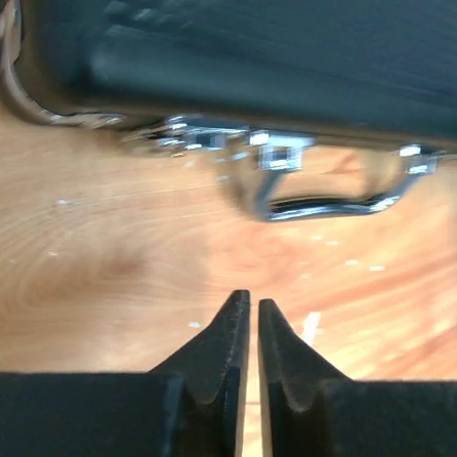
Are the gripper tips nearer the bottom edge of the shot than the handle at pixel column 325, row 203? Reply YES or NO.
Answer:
YES.
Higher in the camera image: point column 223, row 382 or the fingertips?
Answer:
The fingertips are higher in the camera image.
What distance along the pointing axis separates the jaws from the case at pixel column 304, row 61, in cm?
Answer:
Roughly 5.4 cm ahead of the tips.
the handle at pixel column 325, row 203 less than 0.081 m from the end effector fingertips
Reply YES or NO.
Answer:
NO
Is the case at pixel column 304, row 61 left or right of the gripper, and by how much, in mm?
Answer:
Close to 16 mm to the right.
